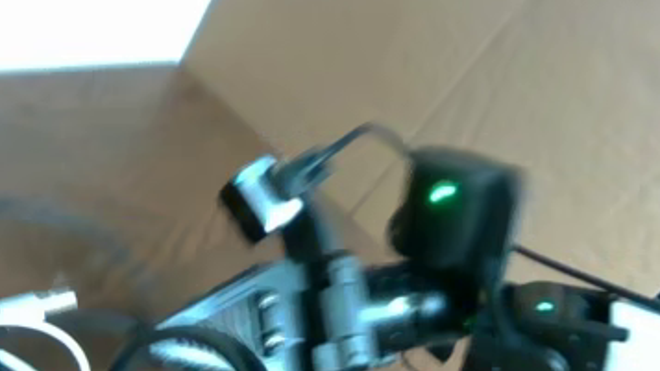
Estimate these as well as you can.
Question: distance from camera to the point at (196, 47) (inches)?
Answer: I'd estimate 42.2 in.

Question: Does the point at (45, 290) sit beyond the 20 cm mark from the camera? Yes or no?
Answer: yes

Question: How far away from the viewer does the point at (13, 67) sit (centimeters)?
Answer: I'd estimate 77.2 cm.

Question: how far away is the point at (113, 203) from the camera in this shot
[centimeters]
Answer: 69.1 cm or so.

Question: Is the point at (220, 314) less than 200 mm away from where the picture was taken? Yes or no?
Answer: no

